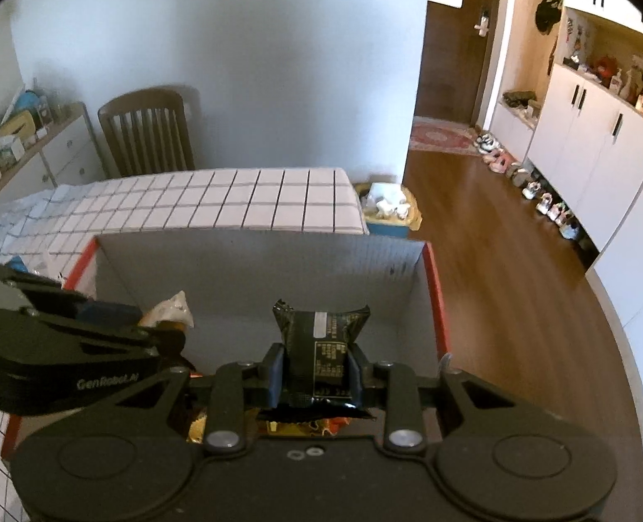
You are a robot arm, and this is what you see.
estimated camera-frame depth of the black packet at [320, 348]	12.0 cm
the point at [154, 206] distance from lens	42.9 cm
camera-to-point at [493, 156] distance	211.9 cm
